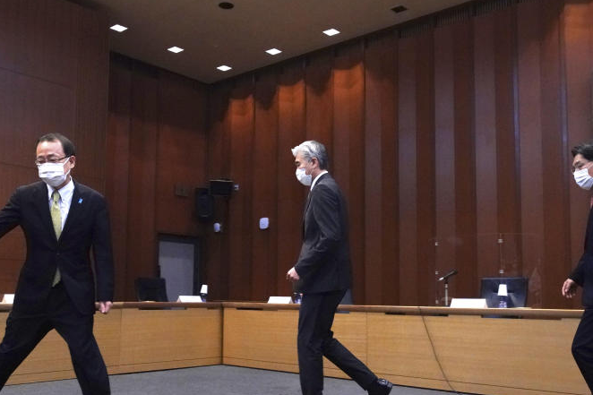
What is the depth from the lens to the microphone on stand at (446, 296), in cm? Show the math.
Opposite edges: (453, 269), (444, 306)
Real span across the line of sight ≈ 37.3 cm
Span in pixels = √((453 - 444)² + (306 - 269)²) = 38 px
Focal length ≈ 590 px
Distance = focal length × real span / span in pixels = 590 × 37.3 / 38 = 579.1 cm
